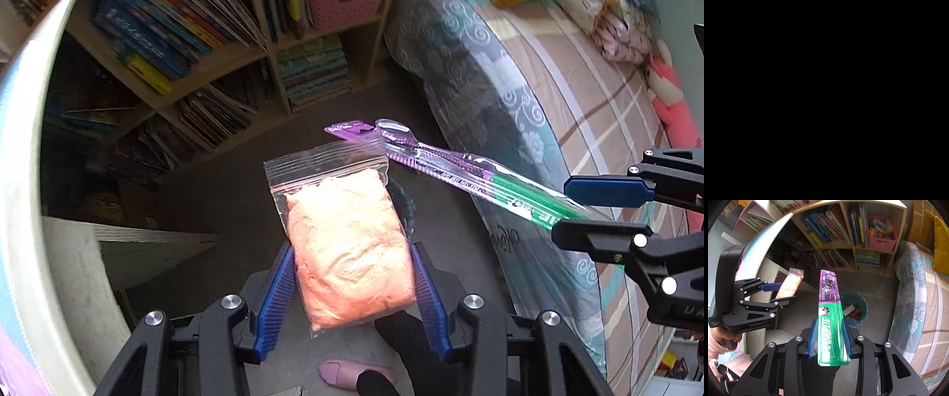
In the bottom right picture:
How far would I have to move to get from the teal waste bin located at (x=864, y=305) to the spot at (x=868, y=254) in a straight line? roughly 0.413 m
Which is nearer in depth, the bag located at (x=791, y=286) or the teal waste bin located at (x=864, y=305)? the bag
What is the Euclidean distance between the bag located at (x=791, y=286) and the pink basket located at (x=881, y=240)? roughly 0.527 m
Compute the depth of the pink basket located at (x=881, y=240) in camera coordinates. roughly 0.391 m
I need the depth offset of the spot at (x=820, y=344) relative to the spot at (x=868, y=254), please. roughly -0.541 m
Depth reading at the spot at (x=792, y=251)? roughly 0.732 m
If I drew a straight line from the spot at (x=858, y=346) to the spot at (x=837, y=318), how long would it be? roughly 0.069 m
